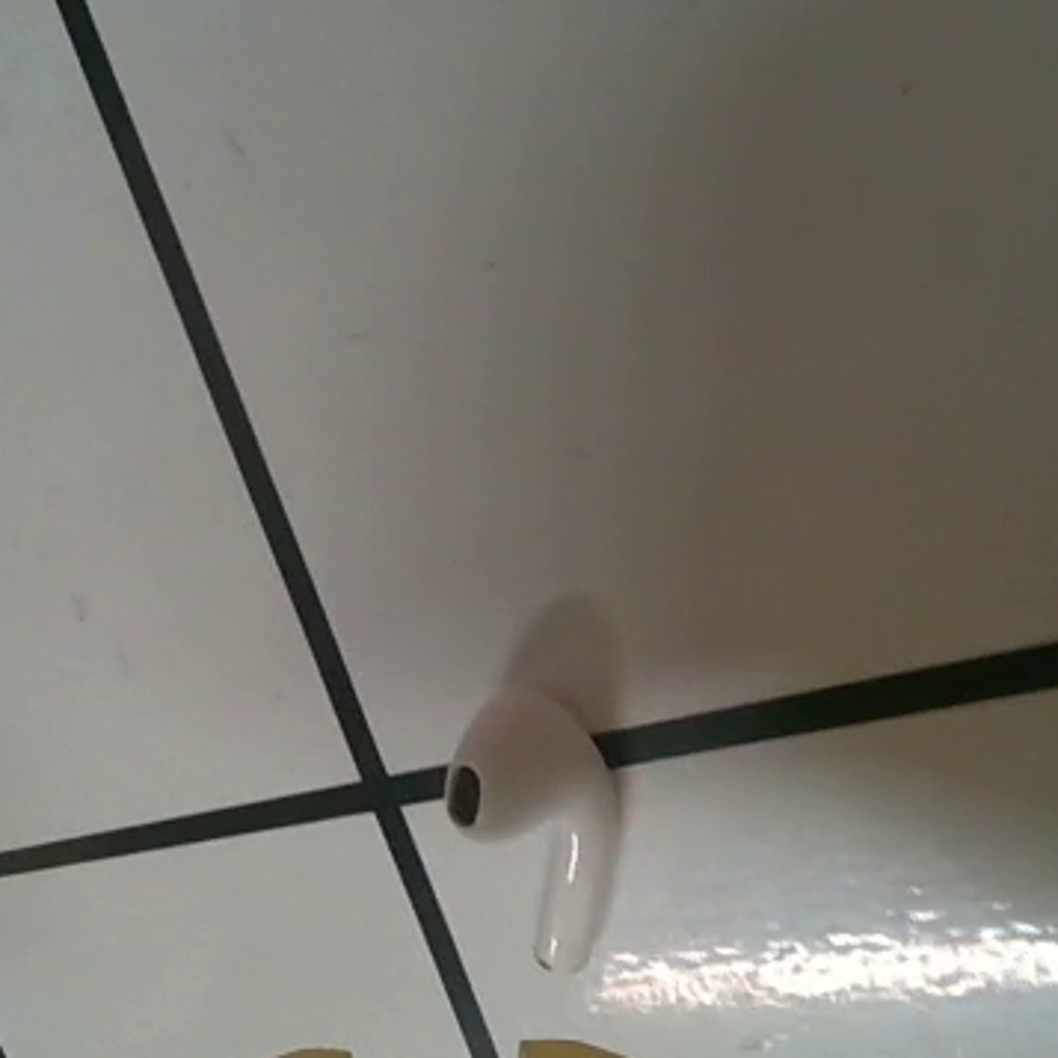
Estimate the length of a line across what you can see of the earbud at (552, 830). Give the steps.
True span ≈ 2.6 cm
Edge pixels: (480, 714), (605, 915)
Span in pixels = √((605 − 480)² + (915 − 714)²) = 237 px
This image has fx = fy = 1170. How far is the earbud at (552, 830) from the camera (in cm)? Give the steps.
Distance from the camera = focal length × true span ÷ span in pixels = 1170 × 2.6 ÷ 237 = 12.8 cm
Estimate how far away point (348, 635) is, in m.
0.13
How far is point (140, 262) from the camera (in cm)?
12.9
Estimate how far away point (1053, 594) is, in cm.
9.4
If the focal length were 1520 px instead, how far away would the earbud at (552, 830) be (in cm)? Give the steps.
Distance from the camera = focal length × true span ÷ span in pixels = 1520 × 2.6 ÷ 237 = 16.7 cm
